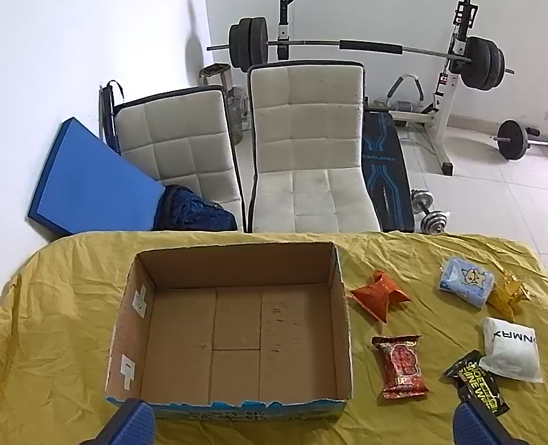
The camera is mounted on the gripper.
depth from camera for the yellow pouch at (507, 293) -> 55.9 centimeters.
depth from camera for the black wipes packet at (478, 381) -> 47.6 centimeters.
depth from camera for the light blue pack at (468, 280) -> 58.7 centimeters.
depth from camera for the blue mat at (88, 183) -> 86.8 centimeters.
